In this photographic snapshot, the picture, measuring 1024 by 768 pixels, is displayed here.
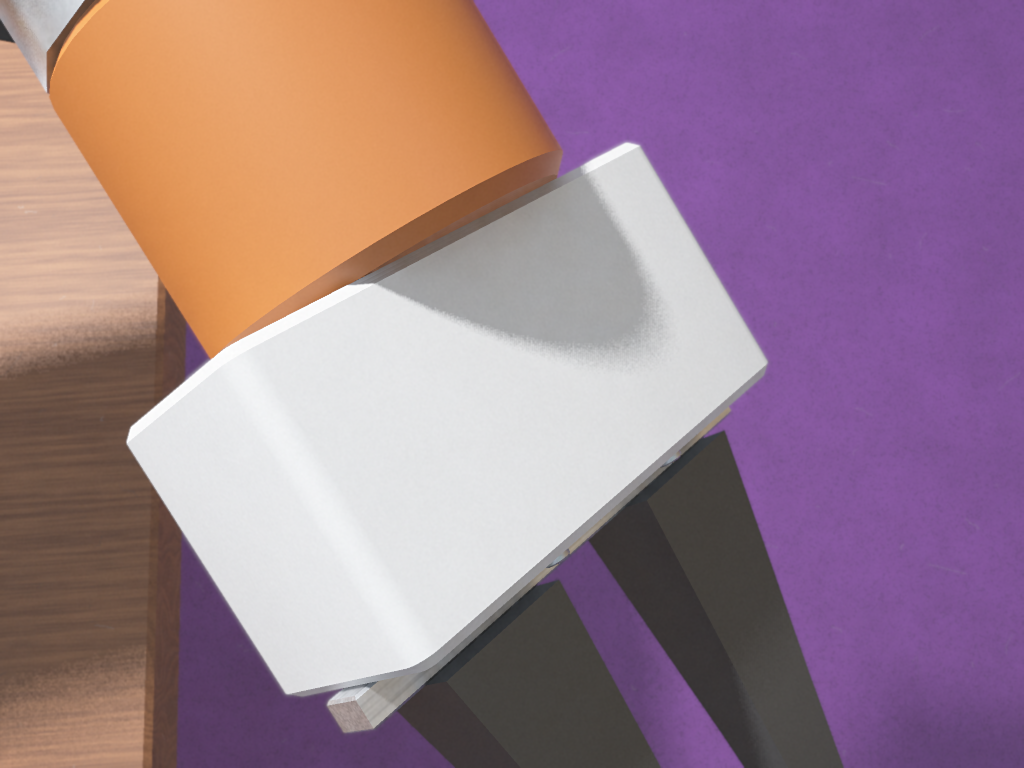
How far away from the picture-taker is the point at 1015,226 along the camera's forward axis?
1.081 m

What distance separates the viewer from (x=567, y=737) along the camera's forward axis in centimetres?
18.1

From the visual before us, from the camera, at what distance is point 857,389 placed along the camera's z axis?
1024mm

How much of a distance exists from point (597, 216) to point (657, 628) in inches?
3.20

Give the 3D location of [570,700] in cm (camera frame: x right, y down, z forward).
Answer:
(1.0, 5.2, 18.4)

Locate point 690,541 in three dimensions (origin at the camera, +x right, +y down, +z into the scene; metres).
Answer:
(0.034, 0.030, 0.210)

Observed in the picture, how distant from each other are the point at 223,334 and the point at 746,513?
108 millimetres

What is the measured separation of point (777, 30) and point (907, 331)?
34.6cm

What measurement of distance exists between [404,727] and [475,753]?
78.2cm

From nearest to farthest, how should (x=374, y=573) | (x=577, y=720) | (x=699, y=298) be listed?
(x=374, y=573), (x=577, y=720), (x=699, y=298)

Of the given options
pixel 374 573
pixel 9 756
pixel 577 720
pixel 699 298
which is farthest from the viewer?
pixel 9 756

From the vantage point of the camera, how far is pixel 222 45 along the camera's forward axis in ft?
0.535

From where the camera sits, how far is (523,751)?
0.175m

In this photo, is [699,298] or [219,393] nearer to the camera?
[219,393]

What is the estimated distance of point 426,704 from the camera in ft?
0.584

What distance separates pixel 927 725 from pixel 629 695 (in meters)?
0.249

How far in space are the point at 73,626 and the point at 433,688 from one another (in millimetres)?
193

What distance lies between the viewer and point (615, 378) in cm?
19.2

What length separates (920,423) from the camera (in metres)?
1.015

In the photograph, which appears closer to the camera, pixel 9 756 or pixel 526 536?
pixel 526 536

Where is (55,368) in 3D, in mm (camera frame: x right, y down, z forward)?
(-144, -5, 351)

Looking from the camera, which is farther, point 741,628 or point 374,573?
point 741,628

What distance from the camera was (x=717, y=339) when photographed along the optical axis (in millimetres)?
212
